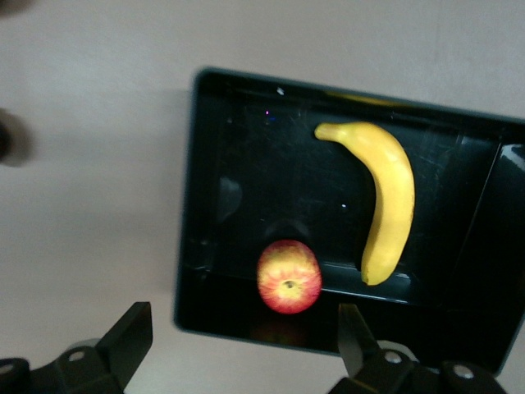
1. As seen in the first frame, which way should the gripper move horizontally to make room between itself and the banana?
left
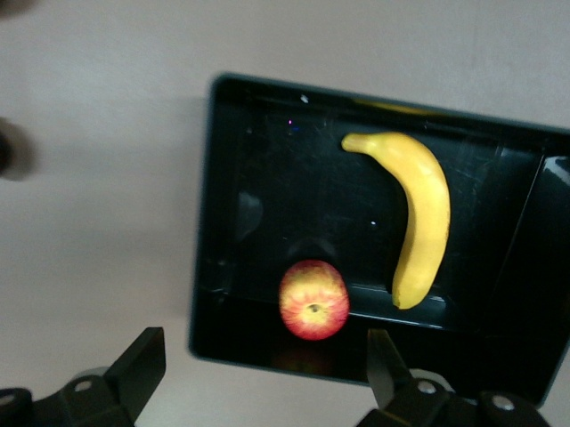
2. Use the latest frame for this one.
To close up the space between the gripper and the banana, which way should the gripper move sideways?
right
